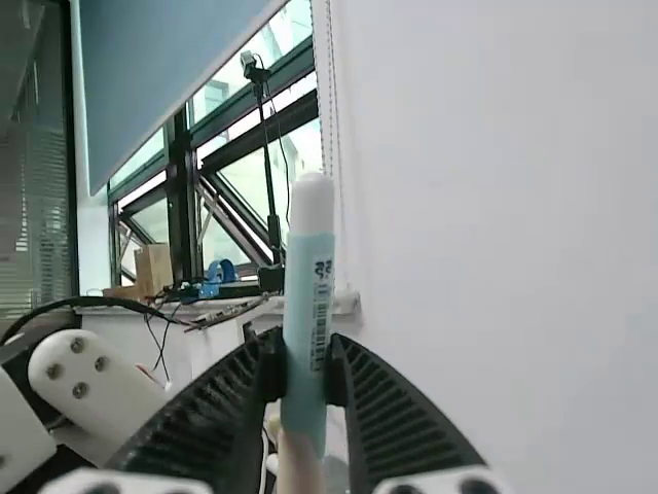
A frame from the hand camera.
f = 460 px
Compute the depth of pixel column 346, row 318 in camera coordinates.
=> about 0.731 m
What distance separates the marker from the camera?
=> about 0.113 m
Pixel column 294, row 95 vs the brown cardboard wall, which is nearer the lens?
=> This photo doesn't show any brown cardboard wall.
